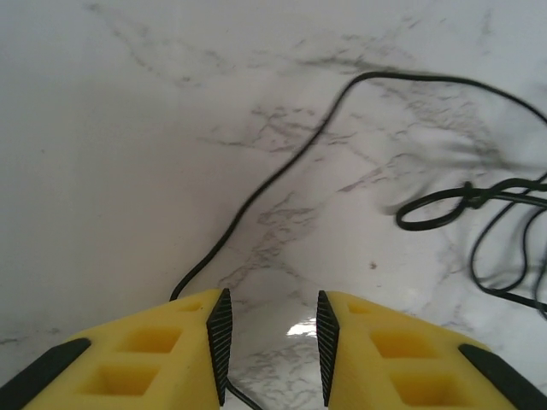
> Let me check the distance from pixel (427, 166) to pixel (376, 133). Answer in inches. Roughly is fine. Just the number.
1
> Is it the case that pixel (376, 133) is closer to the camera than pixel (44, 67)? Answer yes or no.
no
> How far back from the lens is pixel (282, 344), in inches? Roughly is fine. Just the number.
4
